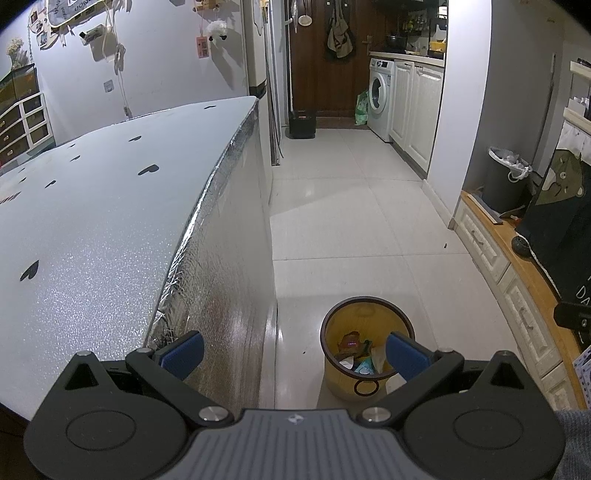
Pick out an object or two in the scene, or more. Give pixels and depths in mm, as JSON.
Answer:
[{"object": "tiled corridor", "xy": [351, 206], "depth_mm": 1558}, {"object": "small yellow waste bin", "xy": [364, 347], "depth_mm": 812}, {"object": "silver foil-covered table", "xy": [92, 229], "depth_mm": 192}]

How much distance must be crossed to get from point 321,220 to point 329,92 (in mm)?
2152

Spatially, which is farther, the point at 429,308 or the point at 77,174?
the point at 429,308

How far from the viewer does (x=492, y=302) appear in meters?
1.026

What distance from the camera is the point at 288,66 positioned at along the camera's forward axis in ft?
7.625

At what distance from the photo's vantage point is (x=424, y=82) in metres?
1.398

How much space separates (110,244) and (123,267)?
0.037m

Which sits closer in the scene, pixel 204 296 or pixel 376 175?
pixel 204 296

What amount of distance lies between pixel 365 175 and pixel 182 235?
1.899 m

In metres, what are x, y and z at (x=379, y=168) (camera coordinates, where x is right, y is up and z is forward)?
(0.638, 0.765, 1.939)

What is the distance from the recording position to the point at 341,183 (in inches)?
69.70

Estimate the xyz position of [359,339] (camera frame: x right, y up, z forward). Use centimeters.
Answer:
(19.8, -21.6, 82.1)

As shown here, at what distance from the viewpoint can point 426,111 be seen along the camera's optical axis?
1.501 metres

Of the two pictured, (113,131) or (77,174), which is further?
(113,131)

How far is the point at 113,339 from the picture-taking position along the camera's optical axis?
0.382 feet

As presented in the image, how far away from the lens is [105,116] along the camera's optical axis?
0.961m

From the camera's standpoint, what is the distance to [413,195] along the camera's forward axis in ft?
5.464

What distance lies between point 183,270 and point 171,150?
234 millimetres
